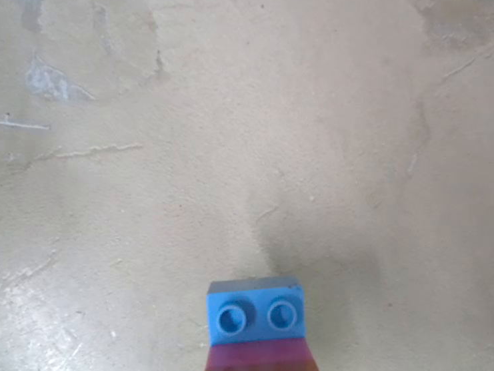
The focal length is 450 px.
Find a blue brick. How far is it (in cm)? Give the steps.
Position in the image: (251, 309)
Edge pixels: (207, 313), (303, 305)
Size in the image = sqrt((303 - 207)^2 + (313 - 305)^2) = 96 px
True size ≈ 3.0 cm
Distance = focal length * true size / size in the image = 450 * 3.0 / 96 = 14.1 cm
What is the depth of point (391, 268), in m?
0.209
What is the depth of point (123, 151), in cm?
19.6
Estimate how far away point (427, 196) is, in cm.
20.9
